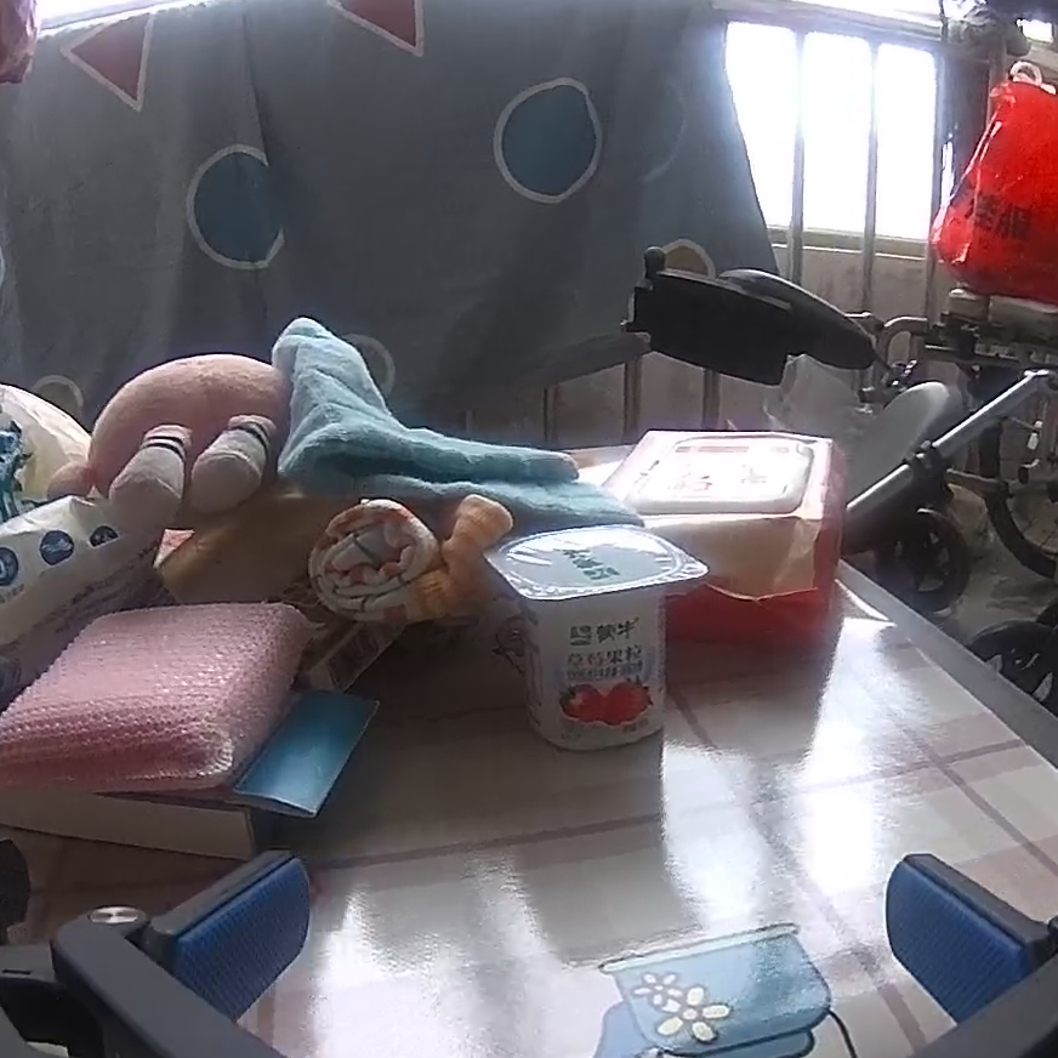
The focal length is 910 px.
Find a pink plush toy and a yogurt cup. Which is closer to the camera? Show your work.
Pink plush toy: at (193, 433), depth ≈ 34.4 cm
Yogurt cup: at (591, 591), depth ≈ 29.6 cm
Compare the depths: 29.6 < 34.4
Closer to the camera: yogurt cup
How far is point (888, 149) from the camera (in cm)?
149.7
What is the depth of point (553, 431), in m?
1.651
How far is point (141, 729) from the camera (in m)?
0.233
